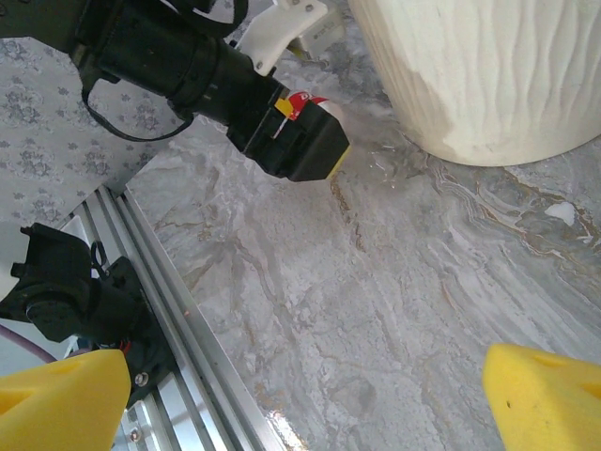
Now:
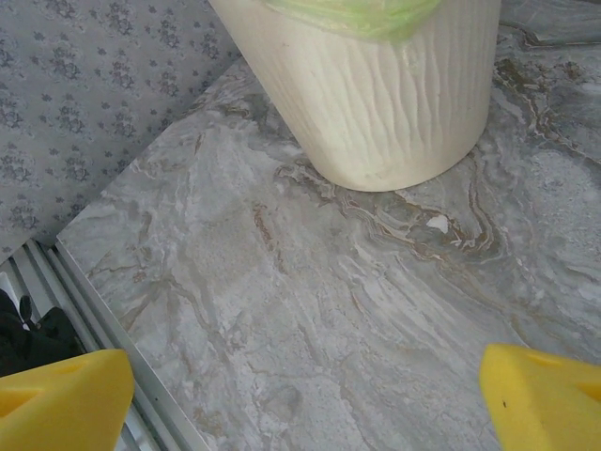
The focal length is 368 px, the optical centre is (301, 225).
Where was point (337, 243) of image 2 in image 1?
[427, 223]
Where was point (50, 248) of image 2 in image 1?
[119, 196]
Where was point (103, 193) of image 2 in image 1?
[171, 143]
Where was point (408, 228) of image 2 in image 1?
[519, 214]
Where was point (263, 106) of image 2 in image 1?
[346, 57]
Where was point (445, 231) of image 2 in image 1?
[570, 223]
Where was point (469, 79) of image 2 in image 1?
out of view
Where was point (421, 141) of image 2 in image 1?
[559, 108]
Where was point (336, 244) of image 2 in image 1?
[426, 224]
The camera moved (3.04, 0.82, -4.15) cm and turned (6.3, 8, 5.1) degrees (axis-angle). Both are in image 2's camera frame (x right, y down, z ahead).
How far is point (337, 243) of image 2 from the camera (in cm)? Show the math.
Match in image 1: (427, 223)
Lens distortion: small
Without the rotation = (427, 223) rotated by (-6.3, -8, -5.1) degrees = (373, 254)
Parallax in x = 373 - 337 = 36 px
Pixels from centre = 373 - 301 = 72 px
Depth = (focal length * move right - pixels from centre * move ahead) / parallax = (368 * 3.04 - 72 * (-4.15)) / 36 = (1118.72 - (-298.8)) / 36 = 1417.52 / 36 = 39.4 cm
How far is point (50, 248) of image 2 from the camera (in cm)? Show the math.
Match in image 1: (119, 196)
Lens distortion: small
Without the rotation = (119, 196) rotated by (-6.3, -8, -5.1) degrees = (50, 256)
Parallax in y = 256 - 248 = 8 px, too small to triangulate
Depth by eye ~ 60.6 cm
